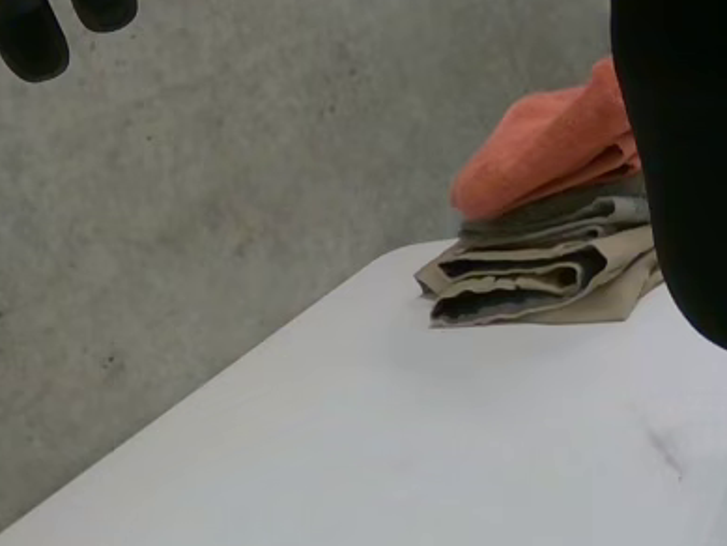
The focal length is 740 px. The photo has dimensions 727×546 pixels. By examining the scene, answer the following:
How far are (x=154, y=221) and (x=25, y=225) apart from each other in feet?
0.450

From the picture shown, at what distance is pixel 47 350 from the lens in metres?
0.669

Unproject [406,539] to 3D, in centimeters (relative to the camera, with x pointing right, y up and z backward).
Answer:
(2.3, -14.7, -41.2)

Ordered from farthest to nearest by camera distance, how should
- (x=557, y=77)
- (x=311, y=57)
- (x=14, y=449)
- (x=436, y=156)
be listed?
1. (x=557, y=77)
2. (x=436, y=156)
3. (x=311, y=57)
4. (x=14, y=449)

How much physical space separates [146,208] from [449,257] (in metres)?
0.318

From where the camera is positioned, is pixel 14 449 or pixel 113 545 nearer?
pixel 113 545

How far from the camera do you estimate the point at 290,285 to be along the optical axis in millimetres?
897

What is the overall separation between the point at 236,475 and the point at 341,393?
11.6cm

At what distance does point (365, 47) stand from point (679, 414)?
747mm

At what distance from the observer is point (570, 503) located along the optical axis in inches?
15.42

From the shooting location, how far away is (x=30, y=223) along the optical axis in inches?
26.17

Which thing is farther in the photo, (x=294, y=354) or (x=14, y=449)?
(x=294, y=354)

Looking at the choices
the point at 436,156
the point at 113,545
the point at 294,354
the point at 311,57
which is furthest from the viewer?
the point at 436,156

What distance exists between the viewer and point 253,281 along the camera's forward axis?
853 millimetres

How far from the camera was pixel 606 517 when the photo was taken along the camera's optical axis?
0.374 m

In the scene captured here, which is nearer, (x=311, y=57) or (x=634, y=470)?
(x=634, y=470)

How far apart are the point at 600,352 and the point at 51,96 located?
1.786 ft

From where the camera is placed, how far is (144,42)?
77.0 cm

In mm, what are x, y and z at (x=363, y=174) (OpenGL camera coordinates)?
(-1, 136, -1010)

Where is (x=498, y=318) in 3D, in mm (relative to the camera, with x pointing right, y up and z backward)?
(114, -38, -634)

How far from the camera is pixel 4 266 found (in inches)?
25.39

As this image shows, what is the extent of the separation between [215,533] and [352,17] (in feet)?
2.486

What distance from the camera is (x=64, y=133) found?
69.6cm
